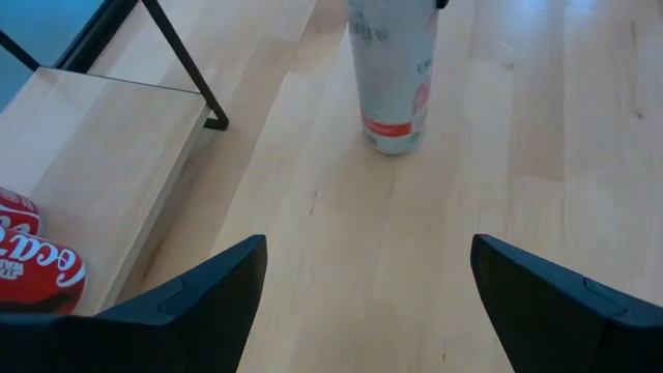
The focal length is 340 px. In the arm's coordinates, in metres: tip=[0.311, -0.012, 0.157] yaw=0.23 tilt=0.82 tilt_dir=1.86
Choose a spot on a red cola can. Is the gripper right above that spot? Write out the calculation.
Red cola can: at (30, 258)
Going straight down, the gripper lands at: (362, 314)
Error right in the image ≈ -0.198 m
Error up in the image ≈ 0.021 m
Image right, in the arm's axes = (cos(yaw), sin(yaw)) = (cos(0.23), sin(0.23)) = (0.974, 0.228)
Image up, in the arm's axes = (-sin(yaw), cos(yaw)) = (-0.228, 0.974)
Move = error right * image right + error up * image up = -0.198 * (0.974, 0.228) + 0.021 * (-0.228, 0.974) = (-0.198, -0.025) m
New position = tip + move = (0.311, -0.012) + (-0.198, -0.025) = (0.113, -0.037) m
Length of the move = sqrt((-0.198)^2 + (-0.025)^2) = 0.200 m
Lined up (within 0.02 m)? 0.200 >= 0.02, so no
